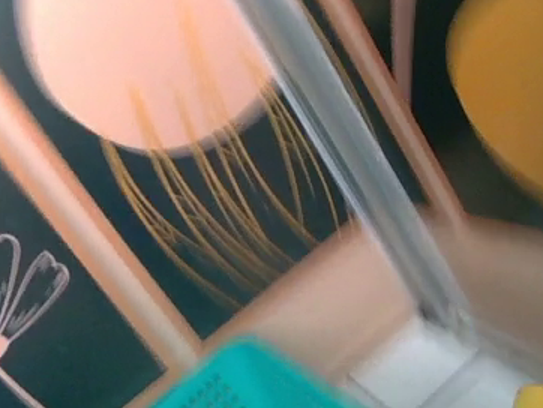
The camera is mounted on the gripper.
Operator: What depth would a depth sensor at the camera report for the spot at <101, 9>? A rough figure will do.
Robot: ~20 inches
Operator: For this image, determine the depth of the spot at <140, 297>. A rough figure will do.
Robot: ~22 inches
Operator: How much more distant than the spot at <300, 387> is the spot at <462, 267>? A rough figure will do.
Robot: ~5 inches
